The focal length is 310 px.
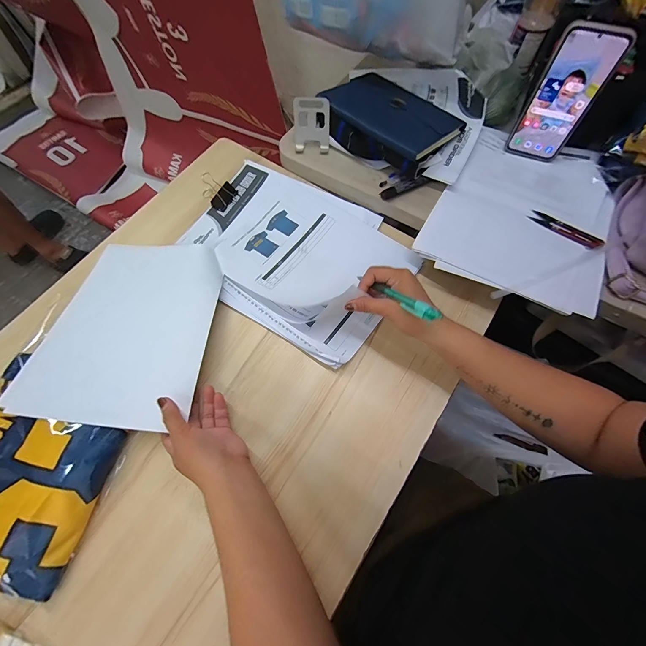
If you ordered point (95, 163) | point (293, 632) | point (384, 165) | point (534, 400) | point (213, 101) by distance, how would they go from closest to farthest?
point (293, 632), point (534, 400), point (384, 165), point (213, 101), point (95, 163)

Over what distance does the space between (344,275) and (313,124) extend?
27.2 centimetres

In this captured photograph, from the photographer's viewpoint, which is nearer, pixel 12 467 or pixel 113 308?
pixel 12 467

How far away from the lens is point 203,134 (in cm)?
132.5

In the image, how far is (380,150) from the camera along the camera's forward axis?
50.0cm

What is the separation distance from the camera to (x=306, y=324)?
0.461 metres

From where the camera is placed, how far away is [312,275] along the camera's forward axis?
1.609 ft

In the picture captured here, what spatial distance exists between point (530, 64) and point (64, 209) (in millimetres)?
1921

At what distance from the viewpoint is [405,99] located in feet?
1.795

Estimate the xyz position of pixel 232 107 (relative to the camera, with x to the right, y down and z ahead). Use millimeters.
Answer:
(-340, -814, 1167)

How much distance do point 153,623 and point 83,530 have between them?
13.4cm

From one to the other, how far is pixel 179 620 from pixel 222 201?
1.908 feet

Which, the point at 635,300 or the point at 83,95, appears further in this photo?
the point at 83,95

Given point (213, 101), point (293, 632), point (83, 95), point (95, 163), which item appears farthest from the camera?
point (95, 163)

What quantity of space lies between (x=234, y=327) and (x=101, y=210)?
1.359 meters

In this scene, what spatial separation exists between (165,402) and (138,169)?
160.5 centimetres

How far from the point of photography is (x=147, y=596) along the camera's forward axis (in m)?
0.355

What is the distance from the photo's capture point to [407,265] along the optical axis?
1.643 feet

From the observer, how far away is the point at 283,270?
1.598ft

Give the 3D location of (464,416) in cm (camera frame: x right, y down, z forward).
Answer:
(33.0, 21.9, 72.2)

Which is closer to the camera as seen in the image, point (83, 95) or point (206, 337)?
point (206, 337)

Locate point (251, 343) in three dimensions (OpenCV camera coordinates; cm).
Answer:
(-10.7, 3.1, 46.2)

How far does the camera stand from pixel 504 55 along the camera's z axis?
501 mm
